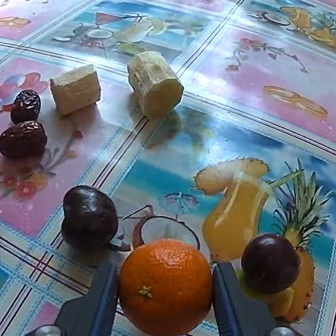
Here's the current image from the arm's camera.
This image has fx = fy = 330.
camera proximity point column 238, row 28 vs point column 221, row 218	point column 221, row 218
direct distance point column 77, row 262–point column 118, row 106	0.114 m
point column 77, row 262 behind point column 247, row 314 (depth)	0.070 m
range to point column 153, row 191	0.182 m
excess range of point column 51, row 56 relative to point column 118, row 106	0.035 m
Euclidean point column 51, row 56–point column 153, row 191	0.160 m
